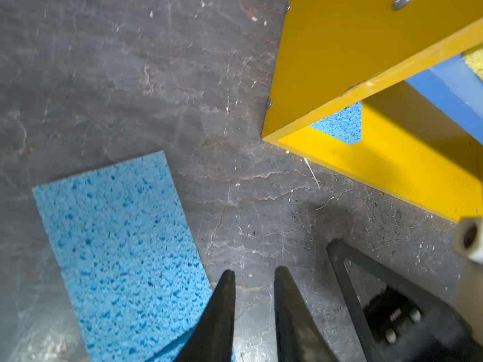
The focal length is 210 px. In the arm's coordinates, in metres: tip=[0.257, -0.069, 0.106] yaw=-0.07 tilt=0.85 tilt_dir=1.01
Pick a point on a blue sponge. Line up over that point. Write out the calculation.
Blue sponge: pixel (112, 213)
Where the gripper would land: (200, 255)
Error right in the image ≈ -0.064 m
Error up in the image ≈ 0.030 m
Image right, in the arm's axes = (cos(yaw), sin(yaw)) = (cos(-0.07), sin(-0.07)) = (0.998, -0.070)
Image up, in the arm's axes = (-sin(yaw), cos(yaw)) = (0.070, 0.998)
Move = error right × image right + error up × image up = -0.064 × (0.998, -0.070) + 0.030 × (0.070, 0.998) = (-0.062, 0.034) m
Goal = tip + move = (0.257, -0.069) + (-0.062, 0.034) = (0.195, -0.035) m
Distance to move = √((-0.062)² + 0.034²) = 0.071 m
Lined up already (within 0.02 m)? 0.071 ≥ 0.02, so no
